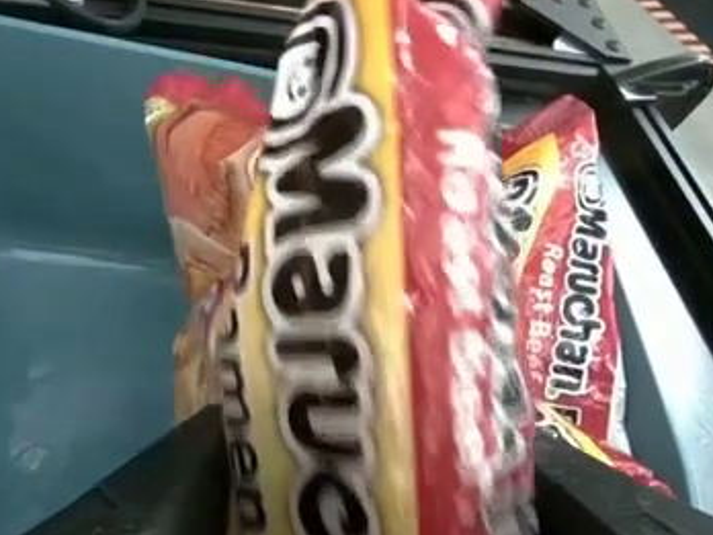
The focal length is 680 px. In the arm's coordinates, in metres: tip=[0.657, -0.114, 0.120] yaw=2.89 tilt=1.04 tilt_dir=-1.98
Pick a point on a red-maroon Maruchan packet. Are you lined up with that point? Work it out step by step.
Red-maroon Maruchan packet: pixel (398, 208)
Where the gripper would land if lowered vertically: (372, 443)
Gap right in the image: about -0.014 m, after correcting for the viewing angle (in raw pixels, the point is right of the landing spot)
Gap up in the image: about 0.001 m
Image right, in the arm's axes = (cos(yaw), sin(yaw)) = (cos(2.89), sin(2.89)) = (-0.969, 0.249)
Image up, in the arm's axes = (-sin(yaw), cos(yaw)) = (-0.249, -0.969)
Move = gap right * image right + gap up * image up = -0.014 * (-0.969, 0.249) + 0.001 * (-0.249, -0.969) = (0.013, -0.004) m
New position = tip + move = (0.657, -0.114) + (0.013, -0.004) = (0.670, -0.118) m
Length of the move = sqrt(0.013^2 + (-0.004)^2) = 0.014 m
Lined up (within 0.02 m)? 0.014 < 0.02, so yes
